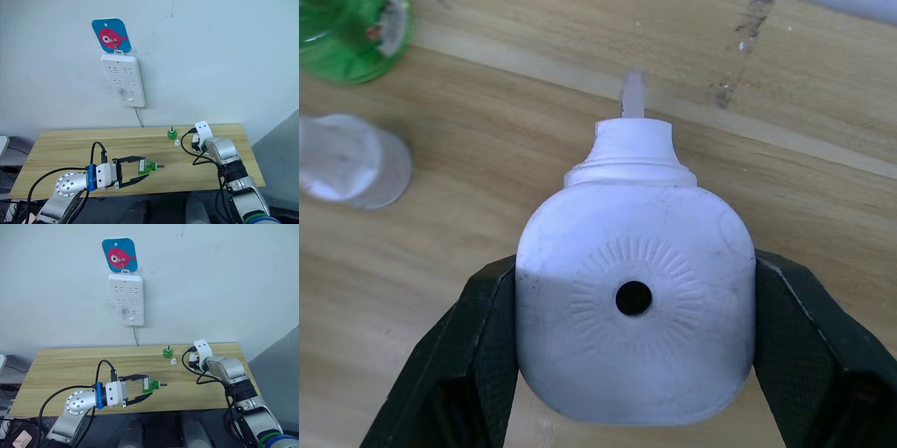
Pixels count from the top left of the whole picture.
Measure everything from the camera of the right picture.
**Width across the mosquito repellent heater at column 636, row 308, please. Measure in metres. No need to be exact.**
0.06 m

